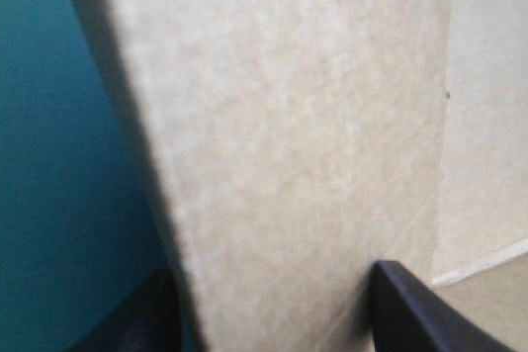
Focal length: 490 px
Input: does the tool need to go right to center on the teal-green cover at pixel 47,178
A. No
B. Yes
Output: A. No
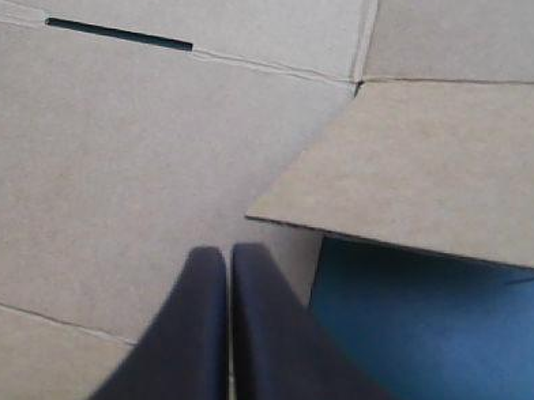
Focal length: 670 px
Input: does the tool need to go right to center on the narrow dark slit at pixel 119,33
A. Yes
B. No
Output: B. No
